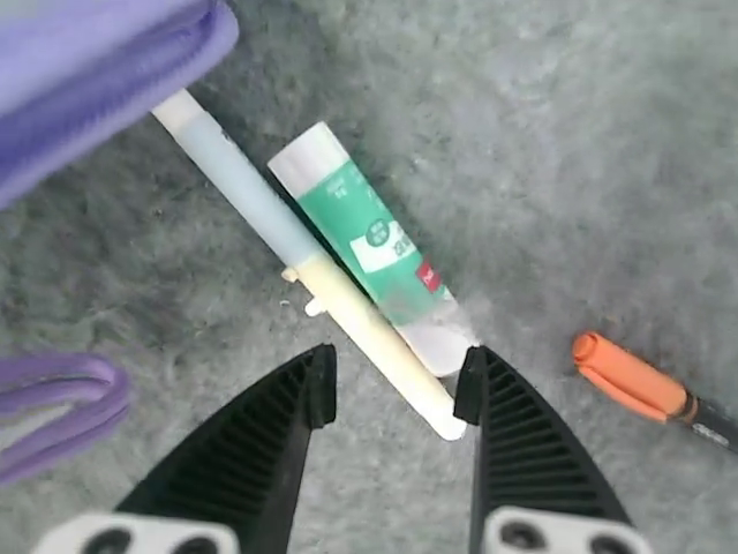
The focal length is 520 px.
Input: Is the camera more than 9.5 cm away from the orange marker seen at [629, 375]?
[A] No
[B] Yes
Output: [B]
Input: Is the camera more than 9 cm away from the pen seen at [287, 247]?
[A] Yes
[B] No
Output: [A]
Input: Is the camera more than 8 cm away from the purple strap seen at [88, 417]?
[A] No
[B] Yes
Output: [B]
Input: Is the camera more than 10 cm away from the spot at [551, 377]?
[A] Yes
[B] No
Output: [A]
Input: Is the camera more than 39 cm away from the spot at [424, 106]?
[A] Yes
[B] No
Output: [B]
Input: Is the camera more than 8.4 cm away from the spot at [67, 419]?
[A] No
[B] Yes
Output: [B]
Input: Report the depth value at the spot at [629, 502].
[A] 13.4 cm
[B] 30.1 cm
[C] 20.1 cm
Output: [C]
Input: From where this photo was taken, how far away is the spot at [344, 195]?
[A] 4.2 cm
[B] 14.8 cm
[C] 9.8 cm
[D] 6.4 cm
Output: [B]
